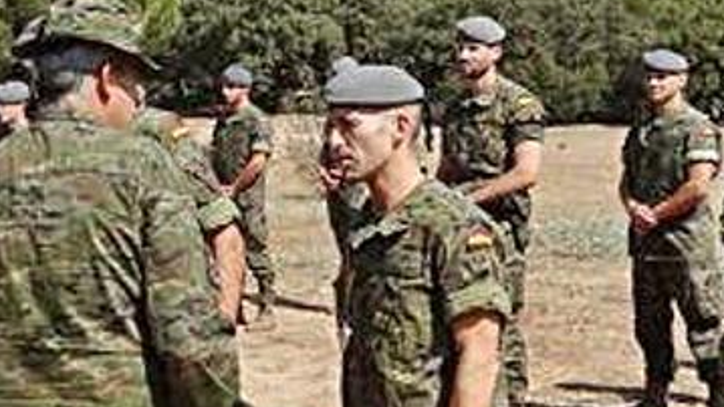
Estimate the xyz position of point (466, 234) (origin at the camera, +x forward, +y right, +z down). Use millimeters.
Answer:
(3867, 241, 72)

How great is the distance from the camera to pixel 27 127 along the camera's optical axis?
3.57 metres

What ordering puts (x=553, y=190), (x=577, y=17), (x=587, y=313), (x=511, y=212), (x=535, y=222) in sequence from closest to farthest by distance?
(x=511, y=212), (x=587, y=313), (x=535, y=222), (x=553, y=190), (x=577, y=17)

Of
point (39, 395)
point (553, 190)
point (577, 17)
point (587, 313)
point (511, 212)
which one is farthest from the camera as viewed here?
point (577, 17)

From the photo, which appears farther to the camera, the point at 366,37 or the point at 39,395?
the point at 366,37

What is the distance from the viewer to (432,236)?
3.87m

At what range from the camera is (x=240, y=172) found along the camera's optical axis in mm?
11632

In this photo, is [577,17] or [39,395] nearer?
[39,395]

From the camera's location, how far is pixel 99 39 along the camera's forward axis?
3.54 metres

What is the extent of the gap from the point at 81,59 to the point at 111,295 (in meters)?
0.52

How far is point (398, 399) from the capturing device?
12.9 feet

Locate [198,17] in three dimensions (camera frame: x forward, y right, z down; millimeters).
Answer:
(46400, -4597, -5254)

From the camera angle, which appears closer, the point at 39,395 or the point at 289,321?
the point at 39,395

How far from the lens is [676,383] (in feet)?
32.0

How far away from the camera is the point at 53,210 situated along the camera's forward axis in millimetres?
3426

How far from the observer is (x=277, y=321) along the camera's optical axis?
40.3 ft

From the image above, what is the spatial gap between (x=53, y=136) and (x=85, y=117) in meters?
0.09

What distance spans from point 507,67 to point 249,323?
101 ft

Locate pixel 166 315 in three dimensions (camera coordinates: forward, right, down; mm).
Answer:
(3421, -405, 232)

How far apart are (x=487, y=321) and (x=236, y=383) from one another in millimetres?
647

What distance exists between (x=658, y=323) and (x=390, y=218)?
15.8 feet

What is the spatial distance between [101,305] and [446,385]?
35.5 inches

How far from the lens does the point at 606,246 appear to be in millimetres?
16121
